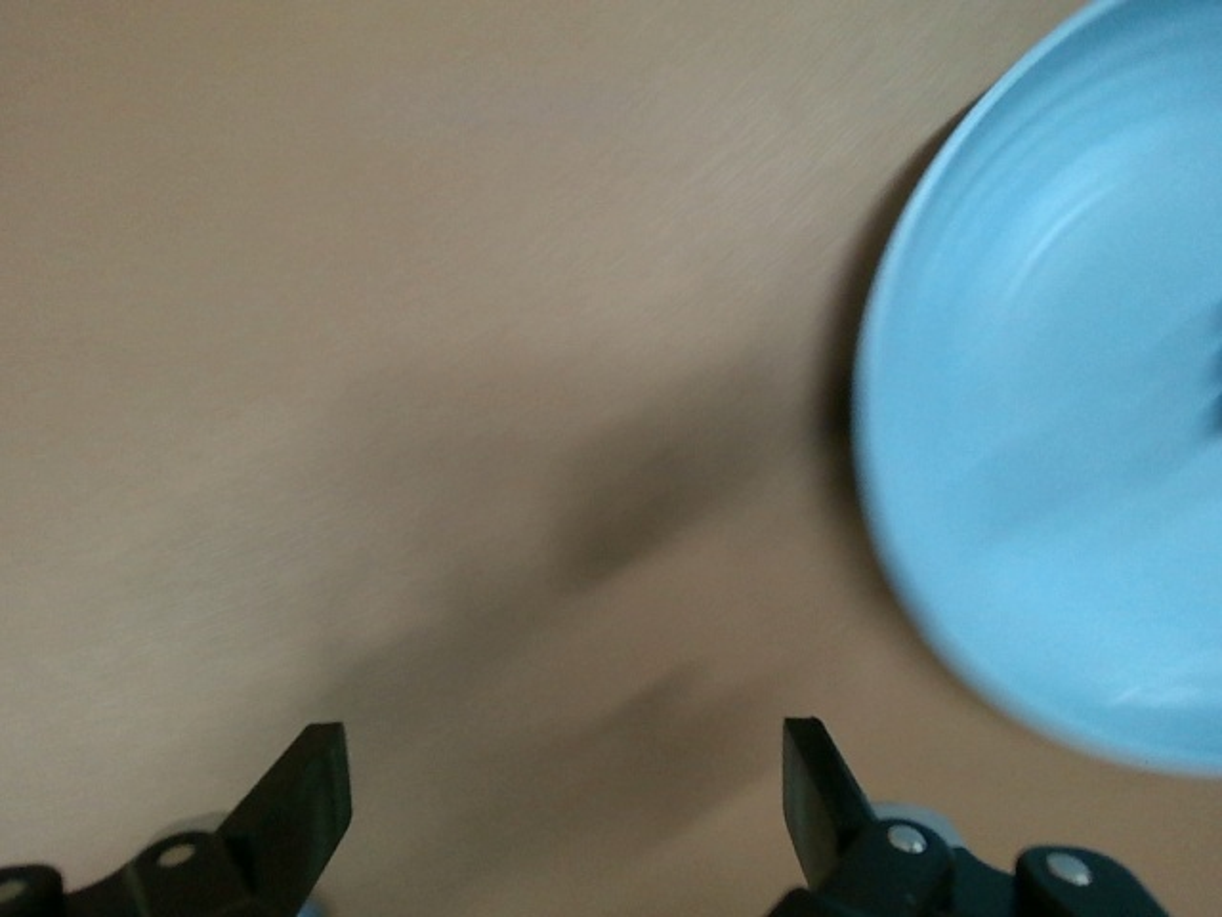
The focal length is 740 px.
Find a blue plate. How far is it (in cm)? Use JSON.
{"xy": [1032, 478], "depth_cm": 19.9}
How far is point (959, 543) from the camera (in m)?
0.20
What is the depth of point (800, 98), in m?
0.19
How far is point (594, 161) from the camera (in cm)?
19.2
